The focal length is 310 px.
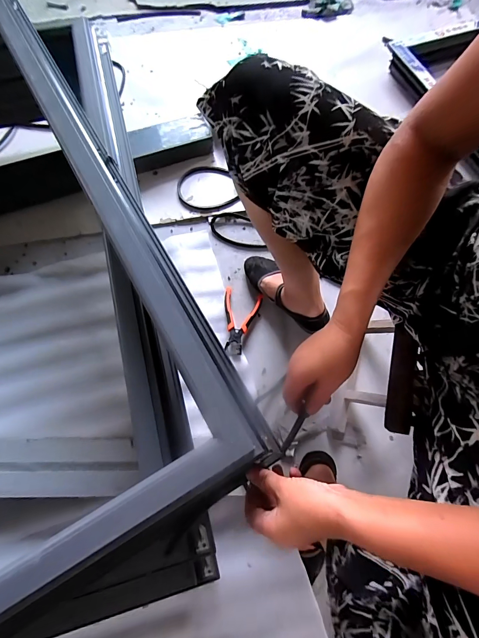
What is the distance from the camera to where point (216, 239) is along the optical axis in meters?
0.844

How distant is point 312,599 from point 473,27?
5.526 ft

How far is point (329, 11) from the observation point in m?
1.184

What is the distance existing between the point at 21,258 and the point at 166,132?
52.8cm

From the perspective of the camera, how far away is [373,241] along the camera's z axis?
335 mm

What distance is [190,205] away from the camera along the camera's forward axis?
0.868 meters

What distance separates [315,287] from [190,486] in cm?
44.4

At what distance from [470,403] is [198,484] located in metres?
0.310

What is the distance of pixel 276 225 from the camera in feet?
1.452

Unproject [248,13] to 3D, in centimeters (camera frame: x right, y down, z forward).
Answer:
(3.2, -115.6, 117.9)

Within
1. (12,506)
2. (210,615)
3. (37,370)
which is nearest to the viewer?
(210,615)

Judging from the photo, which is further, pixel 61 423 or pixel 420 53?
pixel 420 53

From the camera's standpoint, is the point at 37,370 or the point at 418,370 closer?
the point at 418,370

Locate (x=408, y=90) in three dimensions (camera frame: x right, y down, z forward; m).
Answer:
(0.552, -0.748, 1.020)

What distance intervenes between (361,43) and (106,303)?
1362 millimetres

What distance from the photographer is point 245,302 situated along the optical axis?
791mm

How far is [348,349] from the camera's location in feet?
1.142

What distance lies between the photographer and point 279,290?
0.703m

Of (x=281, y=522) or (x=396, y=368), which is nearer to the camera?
(x=281, y=522)

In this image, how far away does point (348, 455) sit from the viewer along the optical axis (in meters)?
0.659

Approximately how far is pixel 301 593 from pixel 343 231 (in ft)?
1.967

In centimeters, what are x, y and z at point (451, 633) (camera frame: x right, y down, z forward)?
(17.4, 25.9, 25.6)

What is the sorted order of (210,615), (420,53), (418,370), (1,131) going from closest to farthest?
(418,370) < (210,615) < (1,131) < (420,53)
